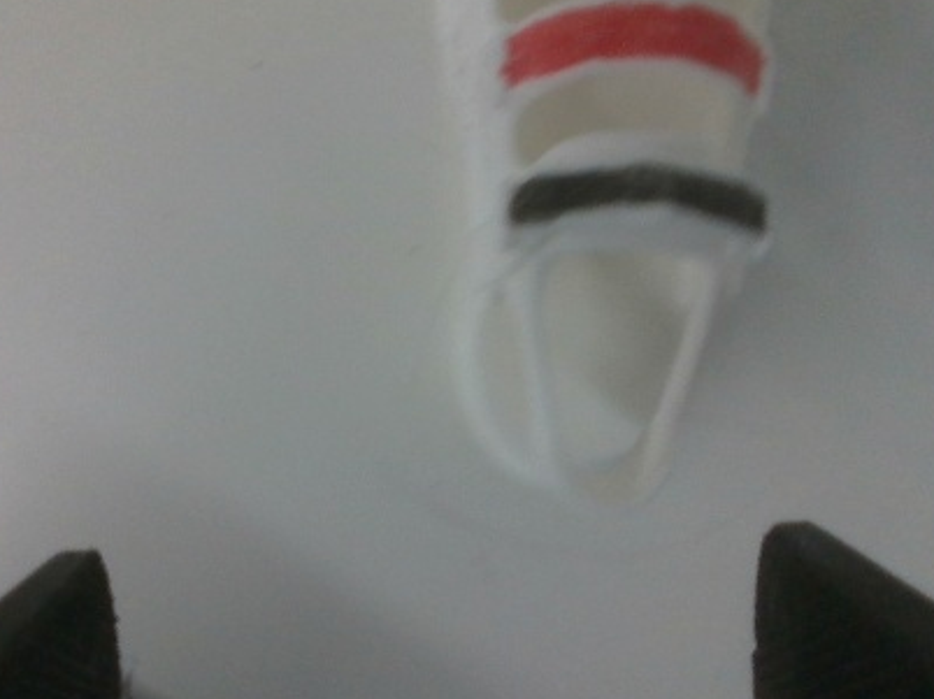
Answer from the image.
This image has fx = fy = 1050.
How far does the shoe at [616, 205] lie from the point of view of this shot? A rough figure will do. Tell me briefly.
Somewhere near 15cm.
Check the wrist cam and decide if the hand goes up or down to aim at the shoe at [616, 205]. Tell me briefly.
Move the hand up.
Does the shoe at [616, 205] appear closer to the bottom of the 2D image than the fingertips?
No.
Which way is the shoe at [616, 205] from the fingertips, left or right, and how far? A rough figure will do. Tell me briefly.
It's 3cm right.
